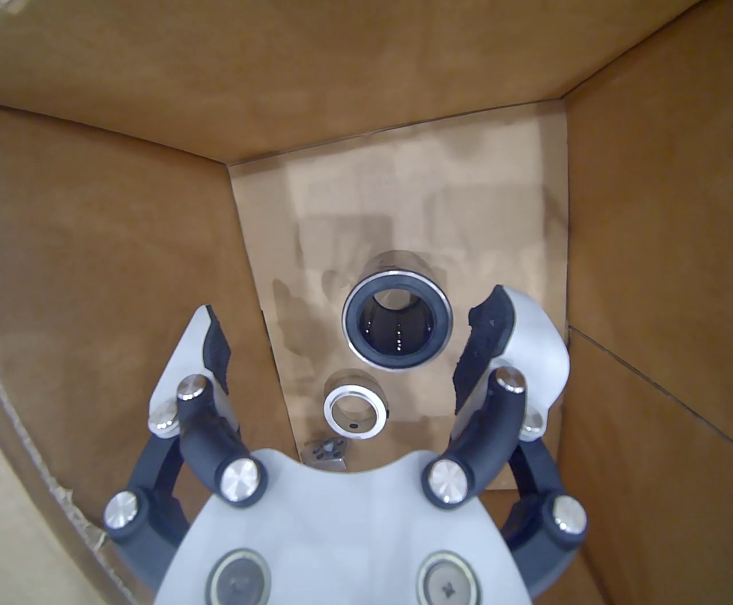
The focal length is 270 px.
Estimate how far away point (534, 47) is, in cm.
8.9
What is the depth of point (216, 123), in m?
0.12
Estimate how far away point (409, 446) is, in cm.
22.1
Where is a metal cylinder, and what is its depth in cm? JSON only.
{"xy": [398, 314], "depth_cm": 17.9}
